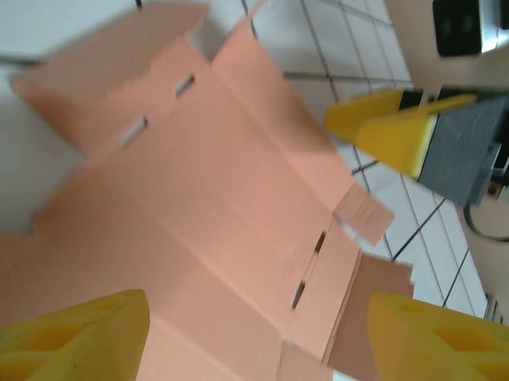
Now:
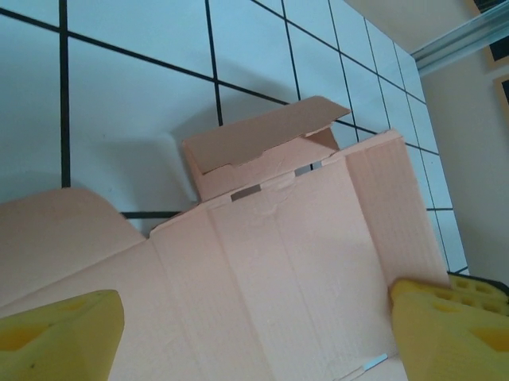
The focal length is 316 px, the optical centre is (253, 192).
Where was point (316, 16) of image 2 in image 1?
out of view
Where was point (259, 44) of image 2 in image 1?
out of view
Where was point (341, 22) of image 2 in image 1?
out of view
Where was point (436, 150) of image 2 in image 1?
[389, 23]
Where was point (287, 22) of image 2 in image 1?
out of view
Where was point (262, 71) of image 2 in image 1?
out of view
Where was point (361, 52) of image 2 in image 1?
out of view
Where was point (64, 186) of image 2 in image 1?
out of view
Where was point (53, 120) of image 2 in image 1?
out of view
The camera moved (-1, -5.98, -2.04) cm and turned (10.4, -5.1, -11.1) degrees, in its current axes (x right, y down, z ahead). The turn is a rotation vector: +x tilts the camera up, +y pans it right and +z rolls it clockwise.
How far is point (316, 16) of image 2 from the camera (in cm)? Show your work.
In image 1: out of view, so can't triangulate
Depth by eye ≈ 36.8 cm
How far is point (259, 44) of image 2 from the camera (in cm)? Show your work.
In image 1: out of view, so can't triangulate
Depth by eye ≈ 28.1 cm
